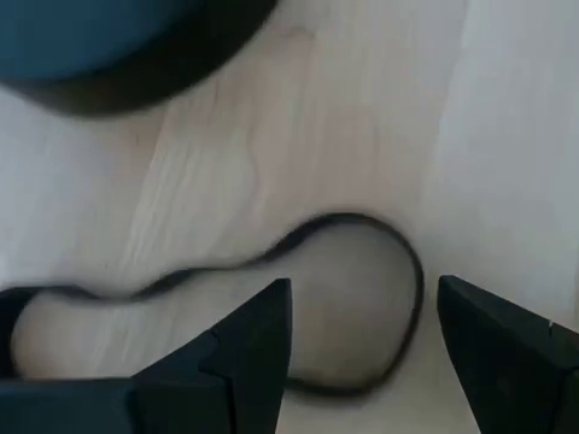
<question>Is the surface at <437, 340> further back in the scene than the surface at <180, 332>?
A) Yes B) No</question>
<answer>B)</answer>
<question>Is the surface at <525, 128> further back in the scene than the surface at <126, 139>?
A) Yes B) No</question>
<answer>B)</answer>
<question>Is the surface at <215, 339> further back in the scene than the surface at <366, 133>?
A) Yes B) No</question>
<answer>B)</answer>
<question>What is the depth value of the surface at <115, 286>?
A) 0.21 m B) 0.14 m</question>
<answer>B)</answer>
